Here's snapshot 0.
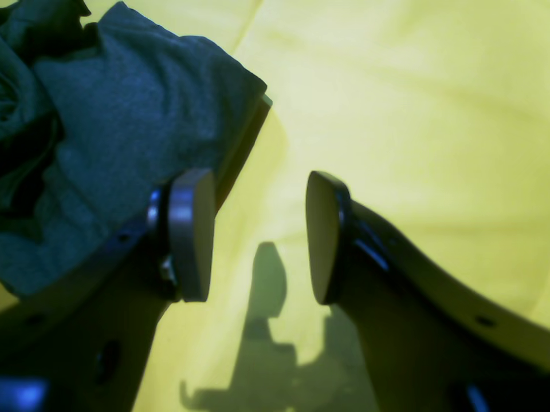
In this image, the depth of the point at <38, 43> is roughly twenty-one centimetres.
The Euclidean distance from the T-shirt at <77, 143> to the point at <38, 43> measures eight centimetres.
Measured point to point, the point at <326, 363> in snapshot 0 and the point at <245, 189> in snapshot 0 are twelve centimetres apart.
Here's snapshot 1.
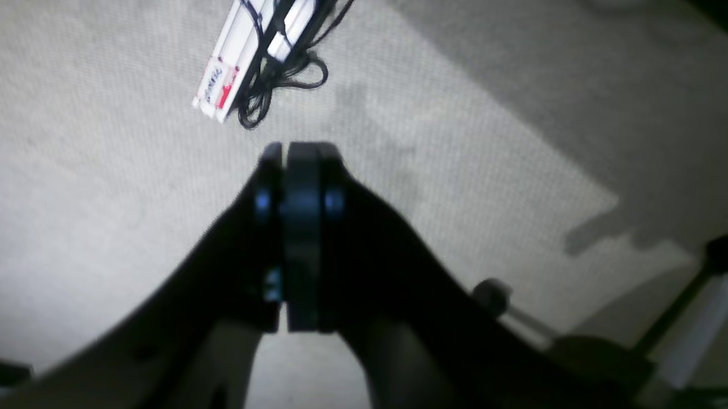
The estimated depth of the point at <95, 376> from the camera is five centimetres.
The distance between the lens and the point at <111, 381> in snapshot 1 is five centimetres.
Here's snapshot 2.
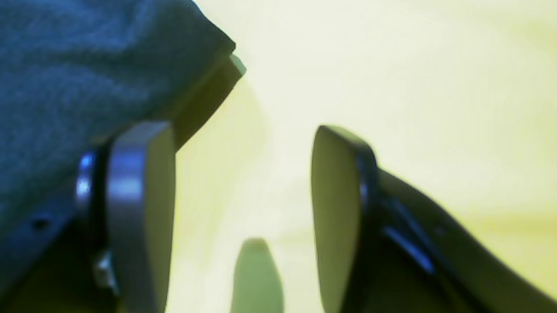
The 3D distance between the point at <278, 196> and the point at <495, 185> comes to nine centimetres.
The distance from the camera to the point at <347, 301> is ten centimetres.
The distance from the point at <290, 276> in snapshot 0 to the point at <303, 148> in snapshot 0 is nine centimetres.
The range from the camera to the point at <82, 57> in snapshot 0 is twenty-two centimetres.
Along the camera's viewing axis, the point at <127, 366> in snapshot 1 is five centimetres out.
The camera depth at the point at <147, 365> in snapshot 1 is five centimetres.
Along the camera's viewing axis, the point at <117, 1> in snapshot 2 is nineteen centimetres out.
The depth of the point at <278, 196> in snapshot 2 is twenty-two centimetres.
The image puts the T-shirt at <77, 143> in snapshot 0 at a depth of twenty-one centimetres.
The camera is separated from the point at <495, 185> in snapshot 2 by twenty-two centimetres.
